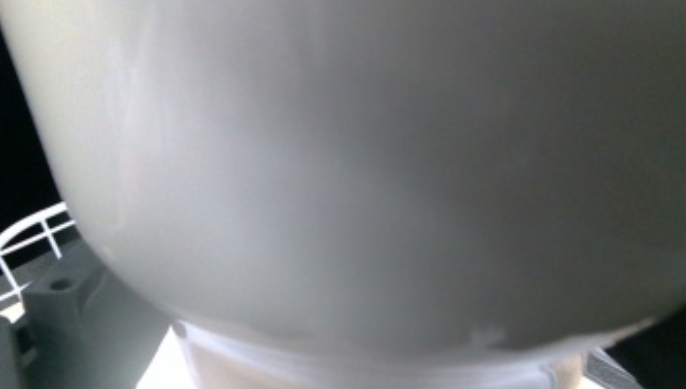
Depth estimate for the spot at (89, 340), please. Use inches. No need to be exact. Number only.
3
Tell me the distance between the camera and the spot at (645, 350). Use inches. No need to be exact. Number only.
3
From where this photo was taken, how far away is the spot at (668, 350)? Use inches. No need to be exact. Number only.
3
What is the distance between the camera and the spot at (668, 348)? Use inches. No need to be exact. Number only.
3
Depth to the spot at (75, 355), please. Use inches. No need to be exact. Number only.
3
